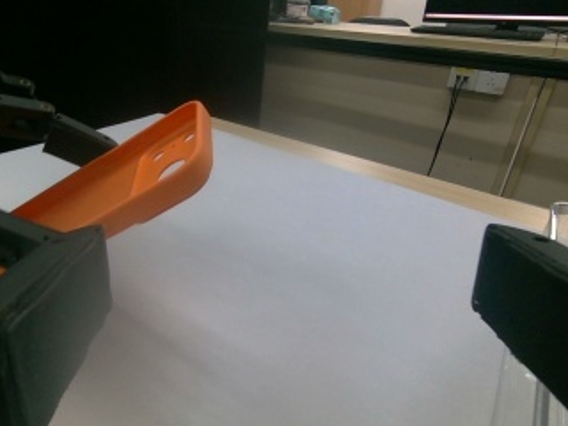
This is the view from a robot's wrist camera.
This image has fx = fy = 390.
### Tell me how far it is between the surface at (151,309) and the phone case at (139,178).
97 mm

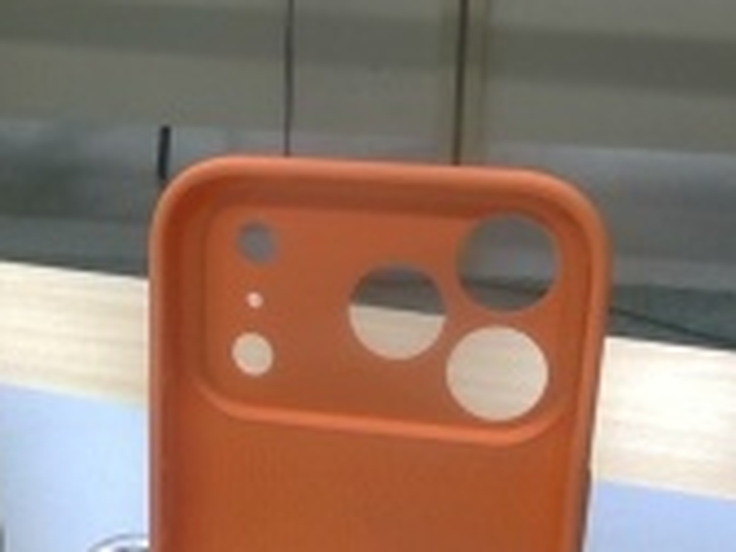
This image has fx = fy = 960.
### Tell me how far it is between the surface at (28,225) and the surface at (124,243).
218 mm

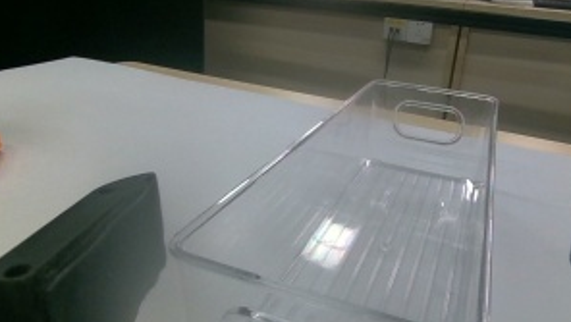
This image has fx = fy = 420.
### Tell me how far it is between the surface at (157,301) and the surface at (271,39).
1594 mm

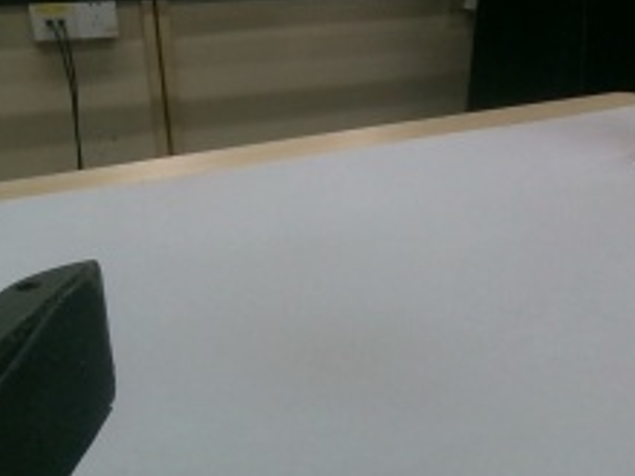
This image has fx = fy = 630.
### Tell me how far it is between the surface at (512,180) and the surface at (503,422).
245 mm

